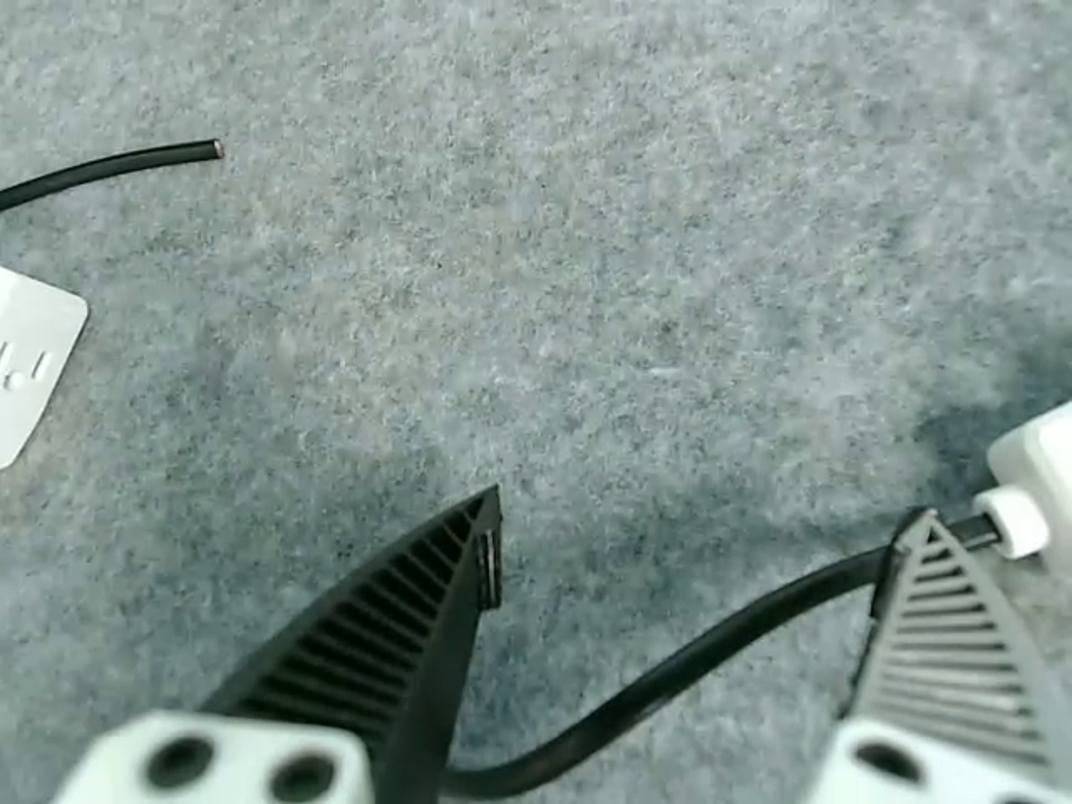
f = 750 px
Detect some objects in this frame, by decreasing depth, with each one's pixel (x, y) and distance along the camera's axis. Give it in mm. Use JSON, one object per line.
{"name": "black cable", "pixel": [37, 188], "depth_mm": 217}
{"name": "white outlet cover", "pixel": [41, 324], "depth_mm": 185}
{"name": "black cable", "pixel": [644, 697], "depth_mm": 135}

